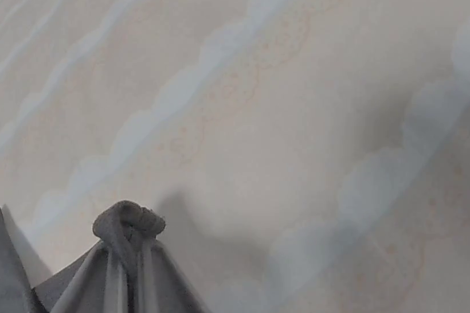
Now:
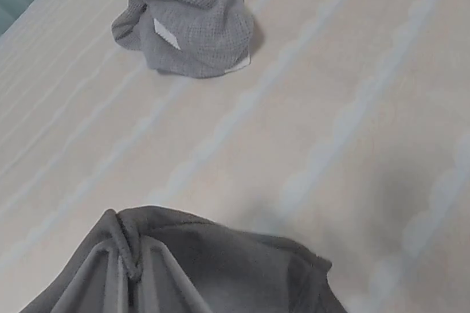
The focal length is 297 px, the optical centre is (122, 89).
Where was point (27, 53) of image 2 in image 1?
out of view
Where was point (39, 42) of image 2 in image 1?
out of view
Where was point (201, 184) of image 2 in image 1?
[72, 86]
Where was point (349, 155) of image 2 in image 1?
[268, 42]
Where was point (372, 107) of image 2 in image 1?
out of view
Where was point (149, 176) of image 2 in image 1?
[29, 79]
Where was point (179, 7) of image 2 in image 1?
out of view
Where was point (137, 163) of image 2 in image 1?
[24, 65]
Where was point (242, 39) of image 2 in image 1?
out of view
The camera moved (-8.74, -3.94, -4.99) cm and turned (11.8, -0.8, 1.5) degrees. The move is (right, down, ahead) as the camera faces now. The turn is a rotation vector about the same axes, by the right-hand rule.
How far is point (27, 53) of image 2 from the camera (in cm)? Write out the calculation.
Same point in image 1: out of view, so can't triangulate
Depth by eye ≈ 71.2 cm
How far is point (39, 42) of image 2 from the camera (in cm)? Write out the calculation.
Same point in image 1: out of view, so can't triangulate
Depth by eye ≈ 69.5 cm
